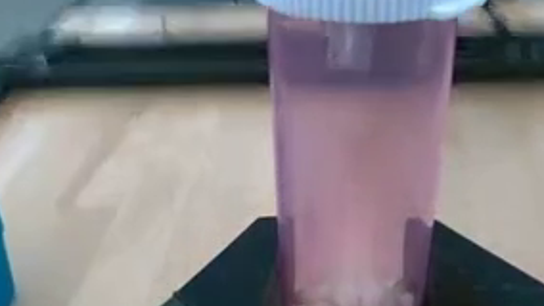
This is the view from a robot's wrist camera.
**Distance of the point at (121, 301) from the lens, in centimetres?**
~35.8 centimetres

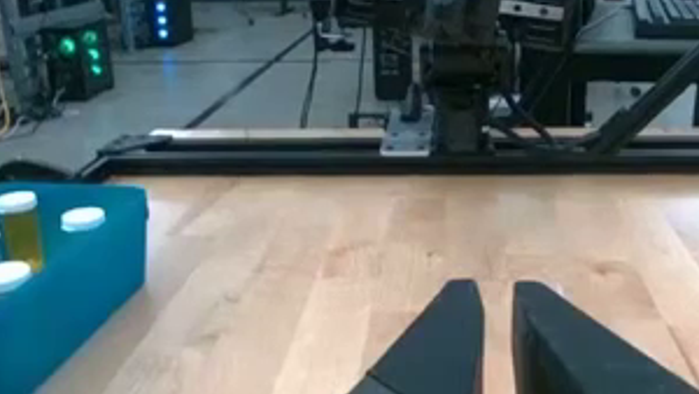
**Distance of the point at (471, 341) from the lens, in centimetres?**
~8.3 centimetres

